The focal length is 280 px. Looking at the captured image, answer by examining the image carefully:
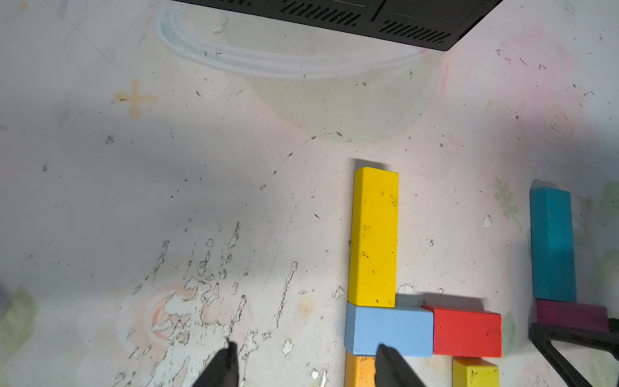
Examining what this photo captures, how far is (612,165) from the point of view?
0.290 metres

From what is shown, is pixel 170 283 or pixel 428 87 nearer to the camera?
pixel 170 283

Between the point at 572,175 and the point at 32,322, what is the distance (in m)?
0.435

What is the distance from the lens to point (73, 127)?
0.168 metres

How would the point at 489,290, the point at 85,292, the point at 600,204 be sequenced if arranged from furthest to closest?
the point at 600,204, the point at 489,290, the point at 85,292

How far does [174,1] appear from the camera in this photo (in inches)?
7.59

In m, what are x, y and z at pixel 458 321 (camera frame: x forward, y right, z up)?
(0.203, 0.108, -0.087)

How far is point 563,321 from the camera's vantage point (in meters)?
0.226

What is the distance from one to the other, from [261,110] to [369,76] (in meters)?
0.094

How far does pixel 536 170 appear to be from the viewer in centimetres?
26.1

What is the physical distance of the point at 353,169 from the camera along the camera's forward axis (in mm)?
212

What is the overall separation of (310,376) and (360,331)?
0.142 ft

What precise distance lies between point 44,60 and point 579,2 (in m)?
0.503

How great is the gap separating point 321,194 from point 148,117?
0.125 m

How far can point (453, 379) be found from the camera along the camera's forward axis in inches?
8.28

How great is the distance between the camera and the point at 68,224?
161mm

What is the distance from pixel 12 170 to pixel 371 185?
219 millimetres

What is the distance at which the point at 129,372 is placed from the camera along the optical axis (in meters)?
0.161

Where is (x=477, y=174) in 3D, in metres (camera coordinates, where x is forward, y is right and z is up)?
(0.242, 0.146, 0.015)

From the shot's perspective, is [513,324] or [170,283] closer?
[170,283]

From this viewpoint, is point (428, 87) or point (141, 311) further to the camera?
point (428, 87)

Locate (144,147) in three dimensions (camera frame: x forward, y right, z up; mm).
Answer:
(177, -106, 28)

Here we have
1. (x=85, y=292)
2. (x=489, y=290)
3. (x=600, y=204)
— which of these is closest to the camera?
(x=85, y=292)
